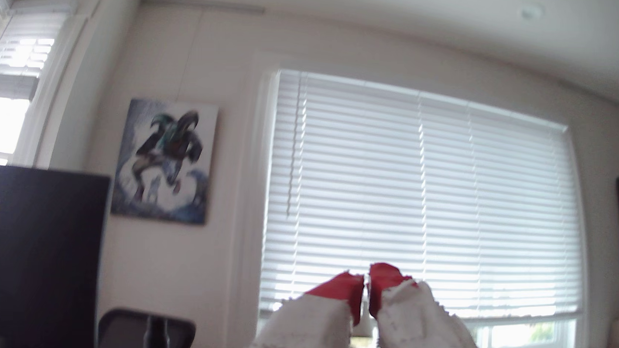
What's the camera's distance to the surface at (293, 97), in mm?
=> 1782 millimetres
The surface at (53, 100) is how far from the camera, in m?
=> 1.378 metres
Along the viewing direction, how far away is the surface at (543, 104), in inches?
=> 79.4 inches
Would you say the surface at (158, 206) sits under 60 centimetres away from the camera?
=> no
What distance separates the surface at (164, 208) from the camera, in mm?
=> 1512 millimetres
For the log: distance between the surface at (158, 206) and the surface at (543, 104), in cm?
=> 183.9 centimetres
